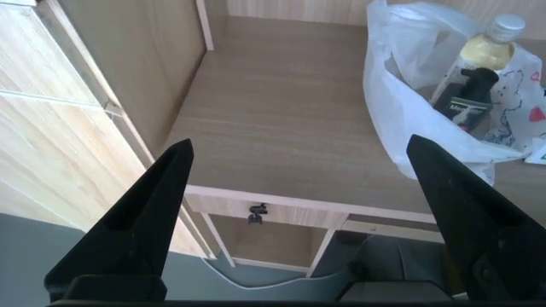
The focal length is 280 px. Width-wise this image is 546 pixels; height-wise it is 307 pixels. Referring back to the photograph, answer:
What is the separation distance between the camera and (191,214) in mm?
717

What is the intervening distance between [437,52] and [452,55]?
2.5 cm

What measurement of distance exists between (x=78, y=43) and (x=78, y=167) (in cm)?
31.3

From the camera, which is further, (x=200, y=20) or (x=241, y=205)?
(x=200, y=20)

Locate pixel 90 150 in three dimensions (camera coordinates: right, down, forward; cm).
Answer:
(-30.2, -1.5, 46.6)

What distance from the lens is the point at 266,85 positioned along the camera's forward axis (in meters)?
0.549

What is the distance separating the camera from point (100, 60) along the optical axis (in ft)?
1.088

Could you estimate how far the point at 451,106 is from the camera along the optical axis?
409mm

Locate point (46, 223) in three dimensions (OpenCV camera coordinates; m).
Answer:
(-0.950, 0.264, 1.175)

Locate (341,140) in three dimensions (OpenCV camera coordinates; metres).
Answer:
(0.115, -0.033, 0.477)

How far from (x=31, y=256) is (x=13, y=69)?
3.646 ft

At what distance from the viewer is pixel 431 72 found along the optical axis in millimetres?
507

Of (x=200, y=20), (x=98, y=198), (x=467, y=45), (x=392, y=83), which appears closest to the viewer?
(x=392, y=83)

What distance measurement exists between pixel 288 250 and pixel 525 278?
92.9 centimetres

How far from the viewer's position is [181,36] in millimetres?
506

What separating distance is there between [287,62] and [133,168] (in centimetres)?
36.4

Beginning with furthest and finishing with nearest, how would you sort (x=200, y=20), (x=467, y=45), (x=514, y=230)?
(x=200, y=20) → (x=467, y=45) → (x=514, y=230)

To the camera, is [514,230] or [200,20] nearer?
[514,230]

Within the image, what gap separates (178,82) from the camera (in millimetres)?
527

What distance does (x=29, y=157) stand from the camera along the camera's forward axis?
0.541m

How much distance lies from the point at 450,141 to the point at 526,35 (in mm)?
543

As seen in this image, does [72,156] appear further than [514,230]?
Yes

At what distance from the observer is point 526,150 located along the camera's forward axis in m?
0.344
